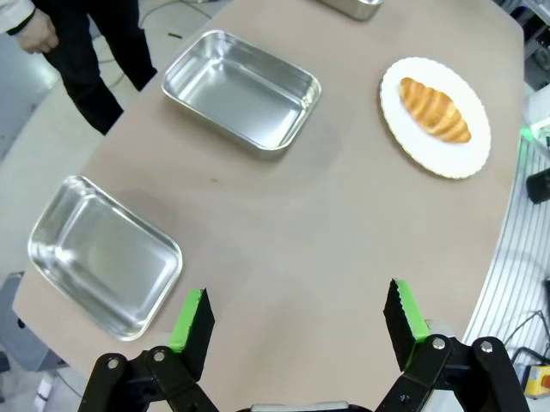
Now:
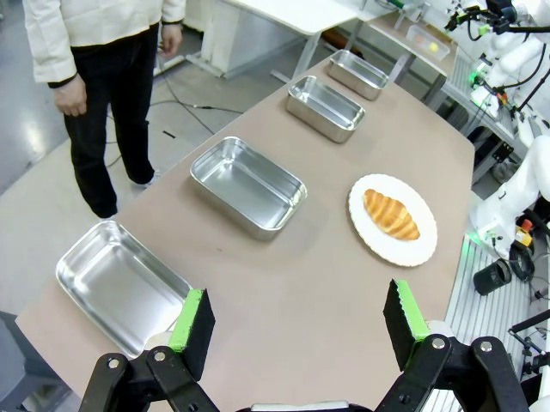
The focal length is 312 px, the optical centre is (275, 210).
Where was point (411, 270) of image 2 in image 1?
[461, 183]
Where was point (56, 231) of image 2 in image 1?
[72, 165]
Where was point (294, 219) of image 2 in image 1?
[308, 126]
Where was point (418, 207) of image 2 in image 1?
[467, 100]
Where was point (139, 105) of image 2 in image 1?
[128, 15]
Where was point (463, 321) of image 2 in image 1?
[515, 235]
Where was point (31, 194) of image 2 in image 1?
[41, 135]
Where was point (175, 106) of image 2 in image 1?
[178, 6]
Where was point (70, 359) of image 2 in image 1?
[70, 339]
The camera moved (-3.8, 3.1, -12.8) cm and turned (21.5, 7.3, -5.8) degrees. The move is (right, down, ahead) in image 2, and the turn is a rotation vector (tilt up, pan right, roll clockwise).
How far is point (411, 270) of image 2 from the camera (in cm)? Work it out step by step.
Match in image 1: (461, 183)
Lens distortion: too large to triangulate
Depth: about 57.8 cm
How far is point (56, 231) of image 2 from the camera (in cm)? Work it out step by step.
Match in image 1: (72, 165)
Lens distortion: too large to triangulate
Depth: about 127.0 cm
